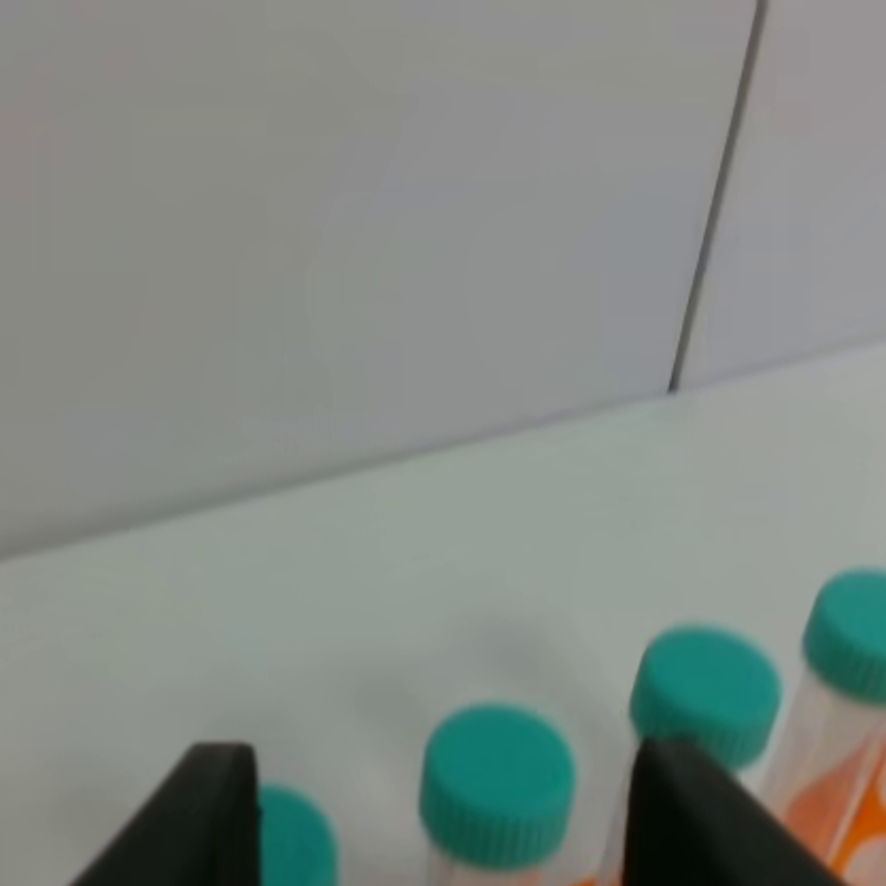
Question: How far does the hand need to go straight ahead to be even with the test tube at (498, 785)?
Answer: Close to 4.4cm.

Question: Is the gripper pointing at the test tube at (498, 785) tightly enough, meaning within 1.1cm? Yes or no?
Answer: no

